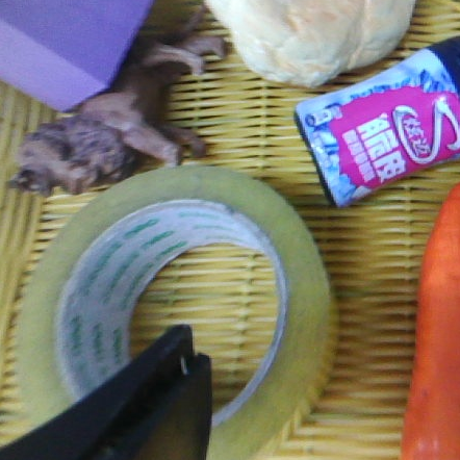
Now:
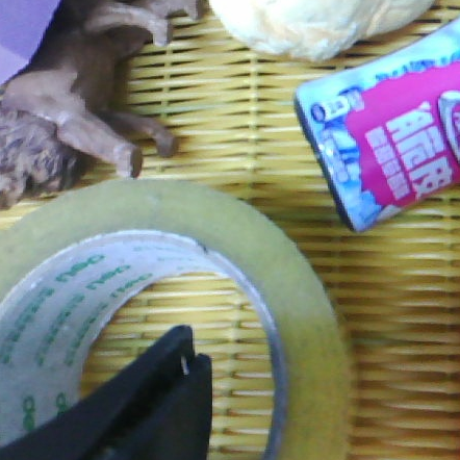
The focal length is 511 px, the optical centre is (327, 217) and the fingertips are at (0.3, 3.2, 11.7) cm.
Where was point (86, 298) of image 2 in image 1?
[140, 256]
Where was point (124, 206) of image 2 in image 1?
[174, 184]
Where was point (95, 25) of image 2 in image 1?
[149, 61]
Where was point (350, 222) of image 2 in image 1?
[332, 198]
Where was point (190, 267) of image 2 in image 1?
[216, 237]
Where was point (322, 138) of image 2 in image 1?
[312, 137]
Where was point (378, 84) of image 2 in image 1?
[352, 101]
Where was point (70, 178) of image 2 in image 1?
[128, 171]
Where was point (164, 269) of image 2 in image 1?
[196, 237]
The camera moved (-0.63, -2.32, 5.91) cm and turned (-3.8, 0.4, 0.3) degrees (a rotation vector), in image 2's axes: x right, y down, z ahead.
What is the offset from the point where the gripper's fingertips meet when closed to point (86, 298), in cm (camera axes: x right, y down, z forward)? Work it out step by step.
In image 1: (140, 256)
Lens distortion: small
Without the rotation = (140, 256) rotated by (3.8, -0.4, -0.3) degrees = (137, 223)
Disparity in y = 223 - 298 = -75 px
Pixels from centre = 223 - 217 = 6 px
Depth = (focal length * move down - pixels from centre * move ahead) / disparity = (511 * (-2.32) - 6 * 5.91) / (-75) = (-1185.52 - 35.46) / (-75) = -1220.98 / (-75) = 16.3 cm
Right of the camera ≈ -7.6 cm
Down from the camera ≈ 2.5 cm
From the fingertips = (right, down, depth) - fingertips = (-7.6, 2.5, 16.3) - (0.3, 3.2, 11.7) = (-7.9, -0.7, 4.6) cm
Between the fingers? no
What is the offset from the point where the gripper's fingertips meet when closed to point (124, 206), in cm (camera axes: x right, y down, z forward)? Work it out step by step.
In image 1: (174, 184)
Lens distortion: small
Without the rotation = (174, 184) rotated by (3.8, -0.4, -0.3) degrees = (169, 150)
Disparity in y = 150 - 206 = -56 px
Pixels from centre = 150 - 217 = -67 px
Depth = (focal length * move down - pixels from centre * move ahead) / disparity = (511 * (-2.32) - (-67) * 5.91) / (-56) = (-1185.52 - (-395.97)) / (-56) = -789.55 / (-56) = 14.1 cm
Right of the camera = (x - centre x) * depth / focal length = (124 - 327) * 14.1 / 511 = -5.6 cm
Down from the camera = (y - centre y) * depth / focal length = (206 - 217) * 14.1 / 511 = -0.3 cm
From the fingertips = (right, down, depth) - fingertips = (-5.6, -0.3, 14.1) - (0.3, 3.2, 11.7) = (-5.9, -3.5, 2.4) cm
Between the fingers? no
